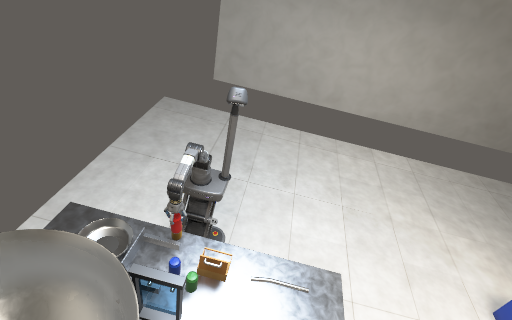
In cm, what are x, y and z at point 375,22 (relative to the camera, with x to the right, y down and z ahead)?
(200.1, -230.3, 471.9)

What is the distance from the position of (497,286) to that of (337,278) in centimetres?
246.4

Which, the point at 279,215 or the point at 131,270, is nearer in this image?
the point at 131,270

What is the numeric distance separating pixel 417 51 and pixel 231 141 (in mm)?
4608

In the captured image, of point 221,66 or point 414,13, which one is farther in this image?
point 221,66

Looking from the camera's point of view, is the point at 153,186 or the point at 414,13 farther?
the point at 414,13

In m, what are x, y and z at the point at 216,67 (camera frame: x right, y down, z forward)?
(-0.790, -1.851, 5.639)

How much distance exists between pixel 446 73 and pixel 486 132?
1552mm

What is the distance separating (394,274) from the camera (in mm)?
2798

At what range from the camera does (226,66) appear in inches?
220.14

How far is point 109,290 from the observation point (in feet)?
3.647

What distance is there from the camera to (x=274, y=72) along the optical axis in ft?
18.026

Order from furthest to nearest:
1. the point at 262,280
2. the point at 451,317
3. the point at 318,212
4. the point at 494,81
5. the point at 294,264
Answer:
the point at 494,81, the point at 318,212, the point at 451,317, the point at 294,264, the point at 262,280

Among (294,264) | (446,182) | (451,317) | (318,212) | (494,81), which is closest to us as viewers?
(294,264)

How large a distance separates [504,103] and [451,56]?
4.602 feet

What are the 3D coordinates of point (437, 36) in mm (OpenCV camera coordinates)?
(3014, -2051, 4680)

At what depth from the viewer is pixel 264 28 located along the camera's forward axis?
5070 mm

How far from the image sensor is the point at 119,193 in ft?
9.748

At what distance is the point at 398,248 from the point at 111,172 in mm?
3298

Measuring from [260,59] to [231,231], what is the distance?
369.1 centimetres

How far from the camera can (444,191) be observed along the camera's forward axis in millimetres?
4108

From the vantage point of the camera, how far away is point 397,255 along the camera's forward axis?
299.7cm

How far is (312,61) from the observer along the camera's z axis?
525.3cm
